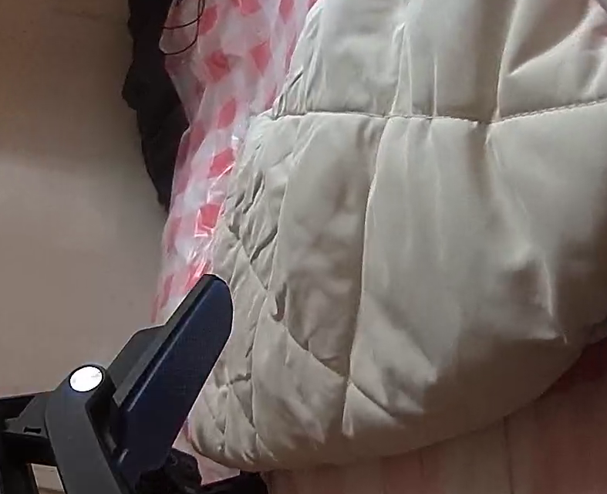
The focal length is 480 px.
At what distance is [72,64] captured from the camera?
1.263 m

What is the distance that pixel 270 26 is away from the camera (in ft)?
2.383

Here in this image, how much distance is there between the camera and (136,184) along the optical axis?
1.187 m

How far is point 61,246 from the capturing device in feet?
3.504

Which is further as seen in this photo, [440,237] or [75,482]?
[440,237]

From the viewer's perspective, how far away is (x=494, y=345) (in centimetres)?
9.3

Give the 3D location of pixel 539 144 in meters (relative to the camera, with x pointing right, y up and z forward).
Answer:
(0.044, 0.018, 0.080)

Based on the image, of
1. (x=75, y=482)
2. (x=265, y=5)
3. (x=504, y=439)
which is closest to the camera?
(x=75, y=482)

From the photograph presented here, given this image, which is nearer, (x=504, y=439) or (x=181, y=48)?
(x=504, y=439)

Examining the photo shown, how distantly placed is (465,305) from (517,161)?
1.29 inches

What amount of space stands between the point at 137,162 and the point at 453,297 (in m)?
1.228

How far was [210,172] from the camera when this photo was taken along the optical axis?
84.0 centimetres

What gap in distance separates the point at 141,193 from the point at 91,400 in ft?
3.853

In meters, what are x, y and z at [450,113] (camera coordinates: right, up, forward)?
(0.034, 0.031, 0.104)

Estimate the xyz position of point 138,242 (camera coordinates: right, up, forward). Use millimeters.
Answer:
(-408, -5, 1130)

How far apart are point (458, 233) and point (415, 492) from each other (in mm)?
135

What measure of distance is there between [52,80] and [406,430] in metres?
1.449

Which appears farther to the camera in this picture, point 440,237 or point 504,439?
point 504,439

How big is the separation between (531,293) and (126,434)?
8.2cm

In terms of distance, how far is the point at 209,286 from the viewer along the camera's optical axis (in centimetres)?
11.9

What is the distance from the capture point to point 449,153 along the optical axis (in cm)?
10.2

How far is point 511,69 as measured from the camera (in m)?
0.088

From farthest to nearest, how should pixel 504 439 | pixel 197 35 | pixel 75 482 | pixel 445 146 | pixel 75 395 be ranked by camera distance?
pixel 197 35 → pixel 504 439 → pixel 445 146 → pixel 75 395 → pixel 75 482
